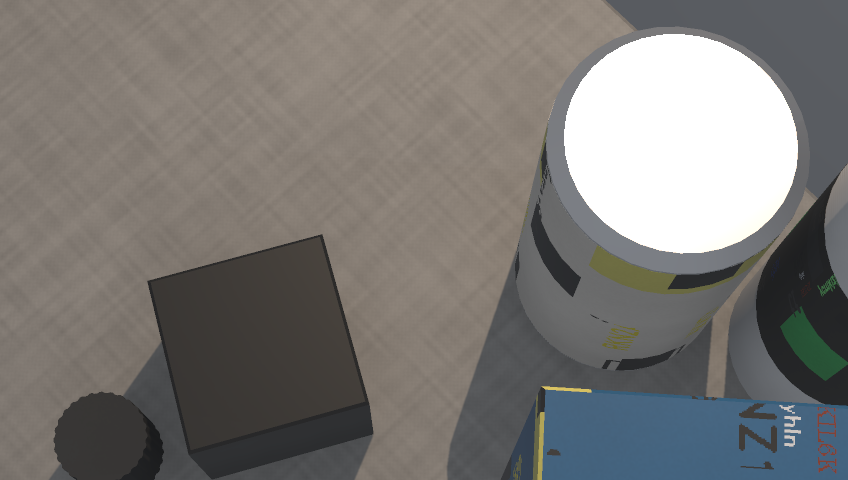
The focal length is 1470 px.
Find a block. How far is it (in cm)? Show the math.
Position in the image: (260, 357)
Edge pixels: (171, 382), (349, 334)
Apparent size = √((349 - 171)² + (382 - 334)²) = 184 px
True size ≈ 5.2 cm
Distance from the camera = focal length · true size / apparent size = 1470 · 5.2 / 184 = 41.5 cm
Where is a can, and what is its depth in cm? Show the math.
Position in the image: (656, 194)
Edge pixels: (550, 115), (746, 275)
Apparent size = √((746 - 550)² + (275 - 115)²) = 253 px
True size ≈ 6.6 cm
Distance from the camera = focal length · true size / apparent size = 1470 · 6.6 / 253 = 38.3 cm
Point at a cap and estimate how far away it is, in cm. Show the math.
Position in the image: (107, 440)
Edge pixels: (55, 436), (159, 436)
Apparent size = 159 - 55 = 104 px
True size ≈ 3.2 cm
Distance from the camera = focal length · true size / apparent size = 1470 · 3.2 / 104 = 45.2 cm
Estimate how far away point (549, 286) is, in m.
0.422
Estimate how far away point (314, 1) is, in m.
0.508
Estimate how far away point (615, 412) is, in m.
0.294
